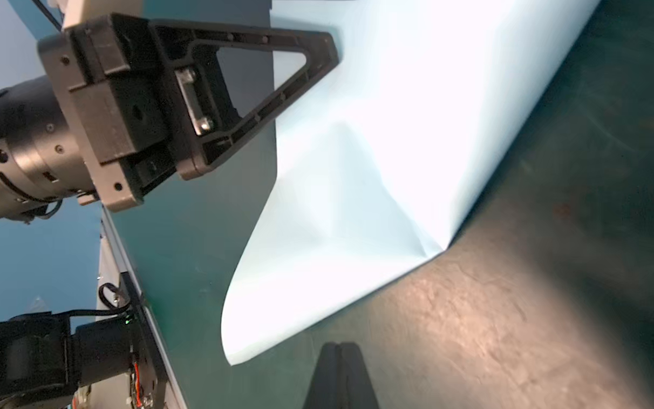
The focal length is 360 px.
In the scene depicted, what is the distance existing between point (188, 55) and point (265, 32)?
1.36 inches

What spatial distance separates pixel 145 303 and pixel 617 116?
49.7 cm

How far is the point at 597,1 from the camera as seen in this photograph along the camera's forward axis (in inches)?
3.73

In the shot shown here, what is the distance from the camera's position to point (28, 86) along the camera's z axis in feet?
0.49

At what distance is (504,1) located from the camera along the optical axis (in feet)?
0.35

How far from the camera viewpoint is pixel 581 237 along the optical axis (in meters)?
0.11

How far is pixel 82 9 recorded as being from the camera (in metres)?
0.14

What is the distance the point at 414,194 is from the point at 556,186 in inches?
1.99

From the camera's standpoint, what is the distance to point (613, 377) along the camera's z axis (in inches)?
4.05

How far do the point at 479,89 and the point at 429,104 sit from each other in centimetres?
2.1

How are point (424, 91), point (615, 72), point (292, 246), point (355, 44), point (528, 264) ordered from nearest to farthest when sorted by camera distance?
point (615, 72) → point (528, 264) → point (424, 91) → point (355, 44) → point (292, 246)

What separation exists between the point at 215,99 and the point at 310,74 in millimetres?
44

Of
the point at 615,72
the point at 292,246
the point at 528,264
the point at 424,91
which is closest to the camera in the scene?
the point at 615,72

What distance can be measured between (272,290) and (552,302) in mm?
132

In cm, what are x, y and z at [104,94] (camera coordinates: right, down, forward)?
(-8.0, -3.7, 12.8)

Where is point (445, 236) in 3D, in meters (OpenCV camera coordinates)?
(0.045, 0.011, 0.138)

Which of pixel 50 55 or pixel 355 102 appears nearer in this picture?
pixel 50 55

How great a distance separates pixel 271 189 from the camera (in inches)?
9.04

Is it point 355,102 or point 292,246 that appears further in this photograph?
point 292,246

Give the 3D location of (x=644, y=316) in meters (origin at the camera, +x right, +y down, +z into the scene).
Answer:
(0.082, 0.026, 0.097)

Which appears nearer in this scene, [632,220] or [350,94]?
[632,220]

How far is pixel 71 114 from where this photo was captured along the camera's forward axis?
0.13m

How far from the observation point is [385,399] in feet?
0.55
